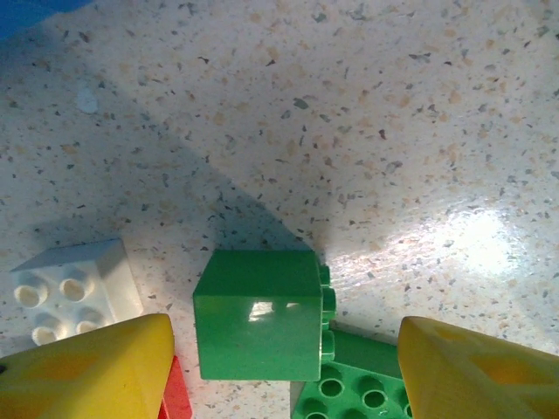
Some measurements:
From where the picture was taken, the green square lego at (258, 324) is about 0.101 m away.
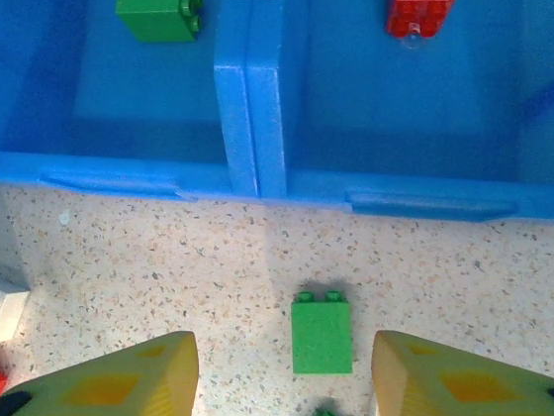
From where the picture was taken, the red lego at (420, 0) is about 0.201 m away.
